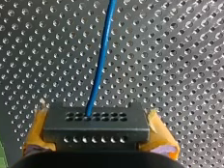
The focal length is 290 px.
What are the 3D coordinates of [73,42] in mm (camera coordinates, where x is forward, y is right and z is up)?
(416, -55, 59)

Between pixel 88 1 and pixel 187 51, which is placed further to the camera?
pixel 187 51

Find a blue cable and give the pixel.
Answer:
(106, 32)

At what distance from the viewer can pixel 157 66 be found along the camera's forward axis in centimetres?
43.4

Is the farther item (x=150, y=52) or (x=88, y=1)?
(x=150, y=52)

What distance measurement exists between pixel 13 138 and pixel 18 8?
0.802 ft

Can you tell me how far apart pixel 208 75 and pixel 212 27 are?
75 mm

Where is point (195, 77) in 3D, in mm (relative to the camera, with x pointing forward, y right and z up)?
(443, 124, 9)

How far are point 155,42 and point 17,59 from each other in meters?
0.207

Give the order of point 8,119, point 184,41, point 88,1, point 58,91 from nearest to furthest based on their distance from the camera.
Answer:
point 88,1 < point 184,41 < point 58,91 < point 8,119

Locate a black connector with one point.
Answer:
(96, 123)

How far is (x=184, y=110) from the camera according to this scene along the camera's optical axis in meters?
0.476

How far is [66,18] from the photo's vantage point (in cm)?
39.7

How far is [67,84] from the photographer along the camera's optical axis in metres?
0.456

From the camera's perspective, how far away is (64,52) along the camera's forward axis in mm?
425

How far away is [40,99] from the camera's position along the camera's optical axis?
0.469 m

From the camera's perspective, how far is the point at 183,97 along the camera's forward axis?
1.515ft

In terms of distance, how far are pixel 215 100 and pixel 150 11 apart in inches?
7.03

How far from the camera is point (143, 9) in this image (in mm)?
389
